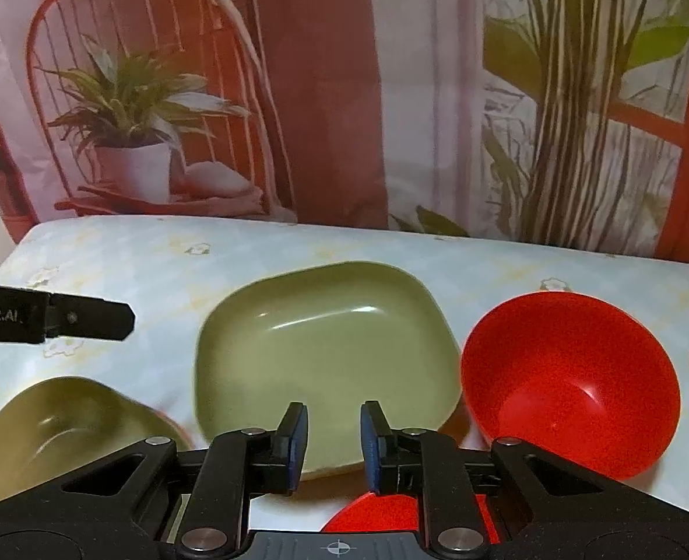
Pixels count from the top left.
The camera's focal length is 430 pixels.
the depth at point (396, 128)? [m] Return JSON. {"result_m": 0.394}
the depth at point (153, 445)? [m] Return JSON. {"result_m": 0.080}
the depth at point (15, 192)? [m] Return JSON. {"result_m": 0.643}
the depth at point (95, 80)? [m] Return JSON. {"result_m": 0.444}
